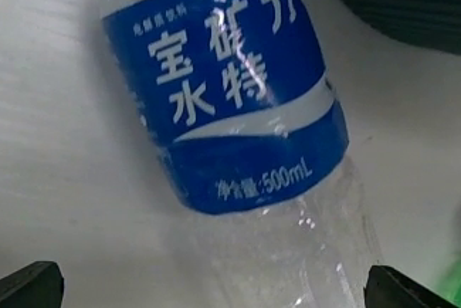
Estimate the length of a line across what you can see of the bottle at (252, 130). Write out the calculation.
Real size ≈ 5.8 cm
Opposite edges: (162, 166), (334, 98)
Size in pixels = √((334 − 162)² + (166 − 98)²) = 185 px
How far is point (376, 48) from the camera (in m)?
0.234
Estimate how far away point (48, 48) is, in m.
0.186
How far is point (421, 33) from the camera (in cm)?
20.1
